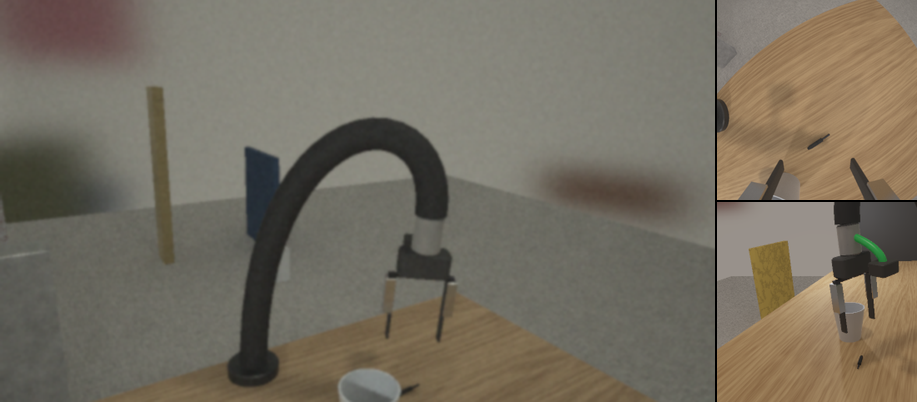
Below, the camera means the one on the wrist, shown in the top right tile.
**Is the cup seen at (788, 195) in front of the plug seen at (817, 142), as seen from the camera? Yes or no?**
Yes.

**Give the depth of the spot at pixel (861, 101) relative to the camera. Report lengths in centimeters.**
The camera is 21.9 cm from the spot at pixel (861, 101).

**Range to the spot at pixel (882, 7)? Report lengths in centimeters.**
22.0 cm, roughly.

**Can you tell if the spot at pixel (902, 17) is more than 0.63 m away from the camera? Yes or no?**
Yes.

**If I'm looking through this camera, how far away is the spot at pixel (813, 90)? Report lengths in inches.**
The spot at pixel (813, 90) sits about 8.8 in away.

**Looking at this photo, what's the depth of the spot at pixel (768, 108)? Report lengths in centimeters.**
It's 22.7 cm away.

